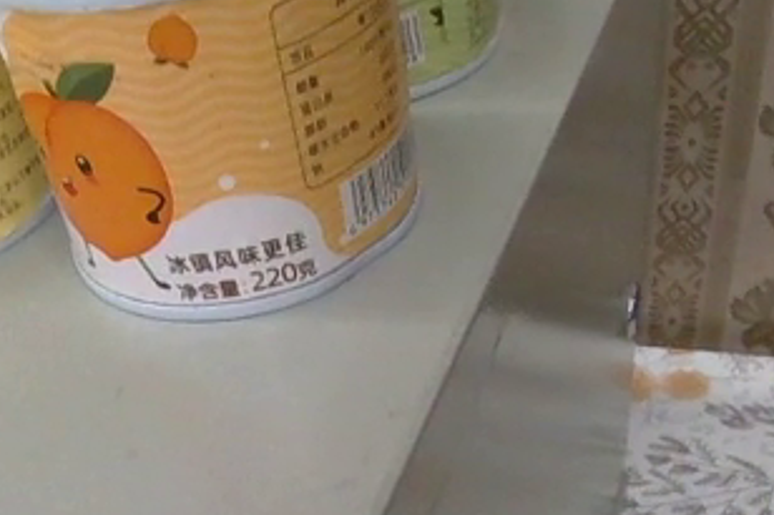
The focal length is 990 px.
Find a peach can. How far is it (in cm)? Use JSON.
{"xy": [189, 11], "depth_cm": 14.5}
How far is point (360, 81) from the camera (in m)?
0.167
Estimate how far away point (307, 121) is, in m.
0.162
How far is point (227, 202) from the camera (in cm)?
16.6
